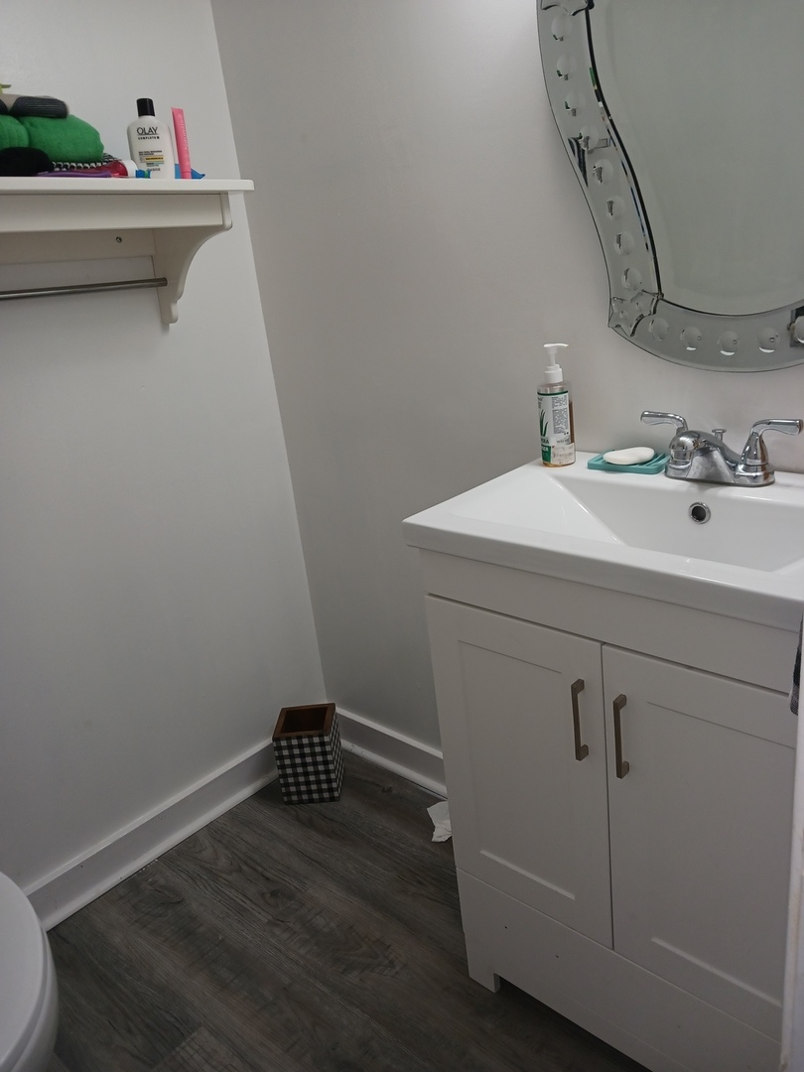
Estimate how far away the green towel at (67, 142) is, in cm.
136.9
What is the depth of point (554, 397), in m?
1.333
